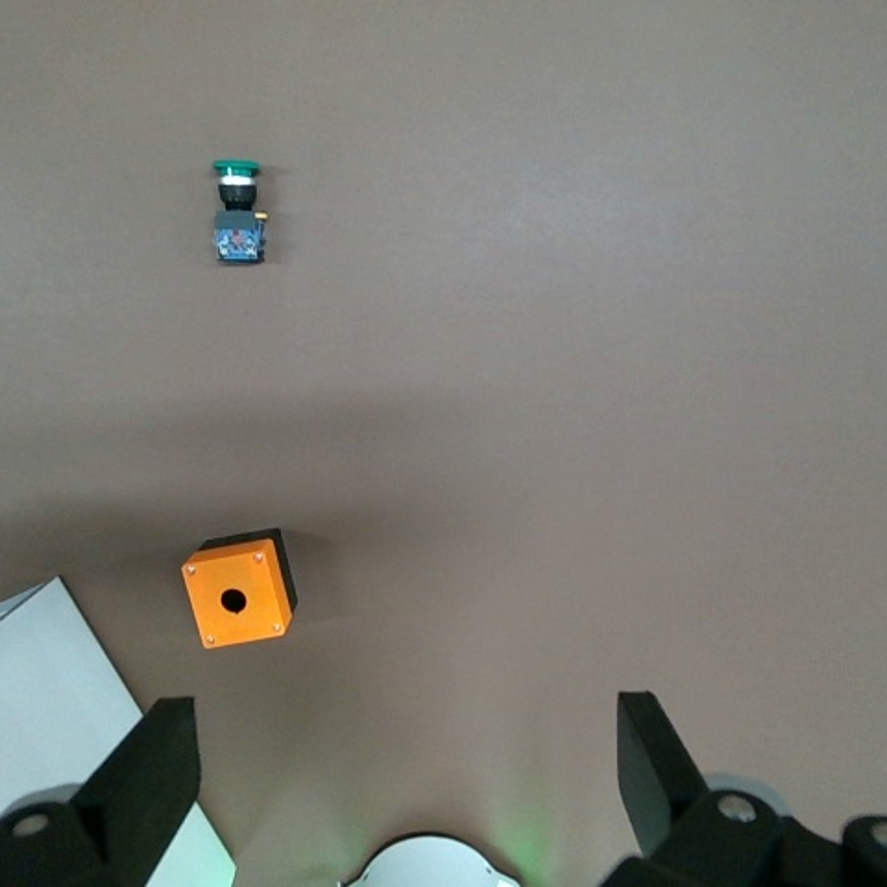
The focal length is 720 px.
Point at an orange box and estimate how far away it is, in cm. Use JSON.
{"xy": [239, 583], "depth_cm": 60.5}
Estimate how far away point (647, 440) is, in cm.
65.3
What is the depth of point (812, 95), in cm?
59.1
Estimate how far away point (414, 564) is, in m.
0.673
